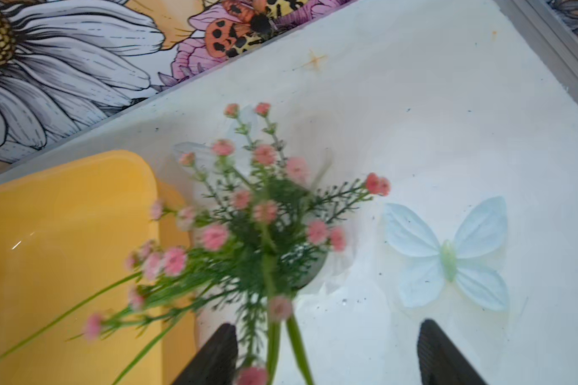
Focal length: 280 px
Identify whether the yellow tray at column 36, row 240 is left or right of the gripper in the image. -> left
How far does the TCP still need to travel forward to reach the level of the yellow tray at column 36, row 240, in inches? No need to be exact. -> 7 inches
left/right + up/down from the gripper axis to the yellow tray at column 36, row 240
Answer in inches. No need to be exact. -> left by 13 inches, down by 5 inches
